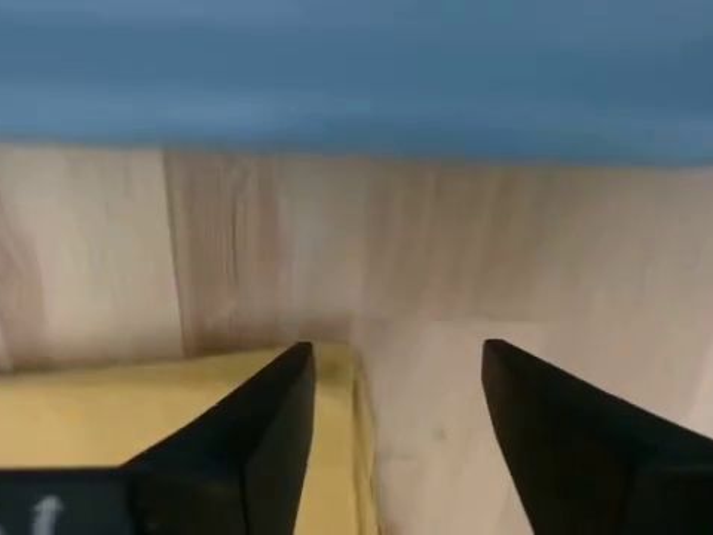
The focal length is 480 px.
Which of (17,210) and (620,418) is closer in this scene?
(620,418)

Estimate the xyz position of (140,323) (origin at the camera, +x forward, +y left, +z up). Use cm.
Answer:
(12.7, 5.8, -1.5)

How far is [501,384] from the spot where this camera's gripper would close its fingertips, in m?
0.025

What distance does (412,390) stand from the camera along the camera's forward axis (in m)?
0.139

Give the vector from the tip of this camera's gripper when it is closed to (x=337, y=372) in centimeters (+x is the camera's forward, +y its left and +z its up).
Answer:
(1.8, 1.4, -0.7)

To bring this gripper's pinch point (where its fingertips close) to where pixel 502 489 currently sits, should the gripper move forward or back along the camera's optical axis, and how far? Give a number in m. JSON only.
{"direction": "forward", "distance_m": 0.047}

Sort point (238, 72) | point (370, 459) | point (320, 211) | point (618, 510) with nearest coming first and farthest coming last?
1. point (618, 510)
2. point (238, 72)
3. point (320, 211)
4. point (370, 459)

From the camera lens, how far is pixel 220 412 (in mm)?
72

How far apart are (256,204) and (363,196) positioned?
0.083ft

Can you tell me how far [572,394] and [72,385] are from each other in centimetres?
12.2

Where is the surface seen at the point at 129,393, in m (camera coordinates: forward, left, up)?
(0.127, 0.061, -0.034)

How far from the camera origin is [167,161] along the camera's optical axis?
4.23 inches

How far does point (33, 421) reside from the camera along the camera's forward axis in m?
0.131

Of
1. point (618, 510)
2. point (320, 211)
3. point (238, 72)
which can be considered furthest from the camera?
point (320, 211)

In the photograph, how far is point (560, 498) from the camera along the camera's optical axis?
7.5cm

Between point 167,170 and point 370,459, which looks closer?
point 167,170

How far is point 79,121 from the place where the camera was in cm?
9.4

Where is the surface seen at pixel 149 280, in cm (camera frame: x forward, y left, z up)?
(12.2, 5.3, -0.3)

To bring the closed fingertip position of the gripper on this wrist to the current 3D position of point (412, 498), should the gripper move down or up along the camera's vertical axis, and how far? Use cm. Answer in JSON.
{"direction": "down", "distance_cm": 5.6}

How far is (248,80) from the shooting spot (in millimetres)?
94

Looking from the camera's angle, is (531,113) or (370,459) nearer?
(531,113)

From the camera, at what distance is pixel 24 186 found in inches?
4.30

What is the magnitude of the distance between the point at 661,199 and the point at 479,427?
0.080 metres

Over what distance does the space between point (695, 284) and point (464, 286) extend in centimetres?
6.1

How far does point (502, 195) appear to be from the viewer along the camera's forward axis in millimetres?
114

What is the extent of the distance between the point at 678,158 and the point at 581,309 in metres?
0.043
